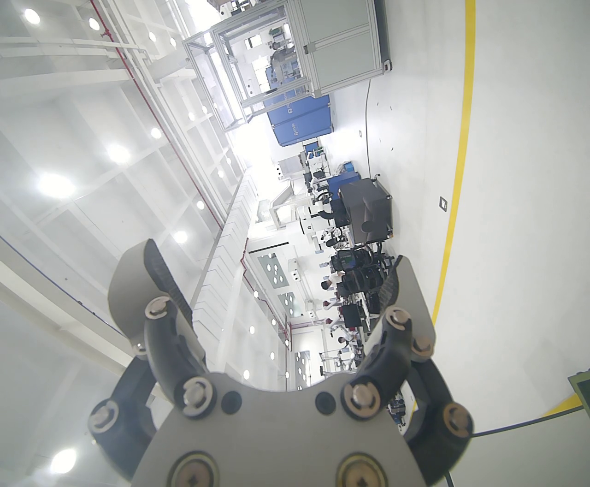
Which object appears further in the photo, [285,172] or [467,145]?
[285,172]

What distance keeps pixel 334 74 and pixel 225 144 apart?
5.973 meters

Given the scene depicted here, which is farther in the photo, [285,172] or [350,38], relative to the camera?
[285,172]

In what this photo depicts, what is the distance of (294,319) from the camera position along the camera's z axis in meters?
8.095

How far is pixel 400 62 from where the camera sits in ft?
5.590

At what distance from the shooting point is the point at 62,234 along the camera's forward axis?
2.994 metres

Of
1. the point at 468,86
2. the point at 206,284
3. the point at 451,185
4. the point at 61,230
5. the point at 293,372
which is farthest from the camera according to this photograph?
the point at 293,372

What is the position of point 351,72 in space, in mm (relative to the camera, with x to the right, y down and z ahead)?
(626, -1591, 1956)

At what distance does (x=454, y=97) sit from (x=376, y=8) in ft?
3.953

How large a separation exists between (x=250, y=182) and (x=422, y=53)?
252.05 inches

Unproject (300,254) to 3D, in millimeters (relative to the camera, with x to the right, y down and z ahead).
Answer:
(558, 280, 6943)

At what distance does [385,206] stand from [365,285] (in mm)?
1412

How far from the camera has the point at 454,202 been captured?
1.551 metres

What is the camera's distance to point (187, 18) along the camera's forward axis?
239.95 inches

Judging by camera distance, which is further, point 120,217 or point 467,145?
point 120,217

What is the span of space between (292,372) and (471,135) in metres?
8.134

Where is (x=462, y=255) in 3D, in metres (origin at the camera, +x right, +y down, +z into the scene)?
(1.334, 0.070, 1.590)

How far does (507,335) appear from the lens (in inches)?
48.48

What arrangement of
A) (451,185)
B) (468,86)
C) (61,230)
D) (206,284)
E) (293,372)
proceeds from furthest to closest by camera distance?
(293,372), (206,284), (61,230), (451,185), (468,86)

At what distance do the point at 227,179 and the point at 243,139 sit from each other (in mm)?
1499

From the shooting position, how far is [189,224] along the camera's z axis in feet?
18.744

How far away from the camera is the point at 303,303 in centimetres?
760.4

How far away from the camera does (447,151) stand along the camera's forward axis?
146.9 centimetres
